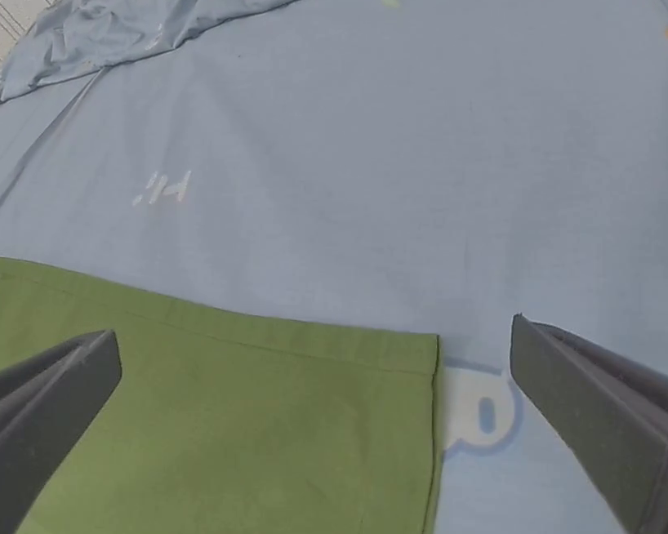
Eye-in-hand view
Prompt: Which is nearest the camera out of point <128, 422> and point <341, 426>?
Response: point <341, 426>

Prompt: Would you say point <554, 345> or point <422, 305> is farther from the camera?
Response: point <422, 305>

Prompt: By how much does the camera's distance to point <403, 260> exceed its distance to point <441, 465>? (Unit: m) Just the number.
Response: 0.040

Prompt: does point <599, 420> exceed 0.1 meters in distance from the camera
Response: no

